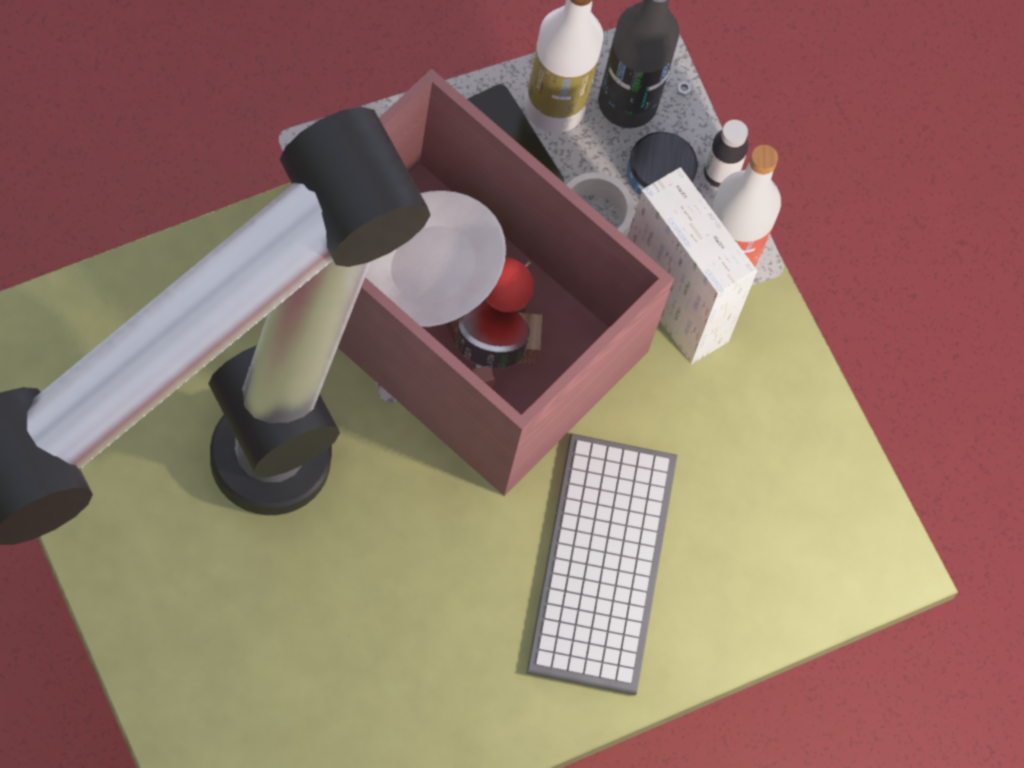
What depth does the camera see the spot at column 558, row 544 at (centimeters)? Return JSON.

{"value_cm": 380}

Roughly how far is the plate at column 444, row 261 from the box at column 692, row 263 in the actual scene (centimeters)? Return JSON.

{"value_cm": 30}

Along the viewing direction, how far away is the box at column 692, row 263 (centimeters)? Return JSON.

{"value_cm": 374}

